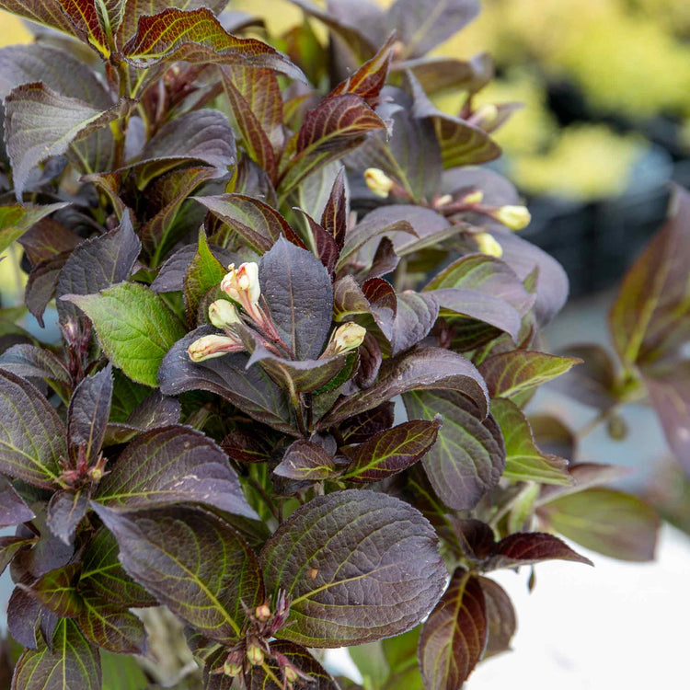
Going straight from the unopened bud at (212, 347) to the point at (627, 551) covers 25 cm.
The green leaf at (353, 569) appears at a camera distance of 47 cm.
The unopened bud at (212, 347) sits 46 cm from the camera.
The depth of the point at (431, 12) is 59 cm.
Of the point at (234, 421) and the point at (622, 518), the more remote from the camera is the point at (622, 518).
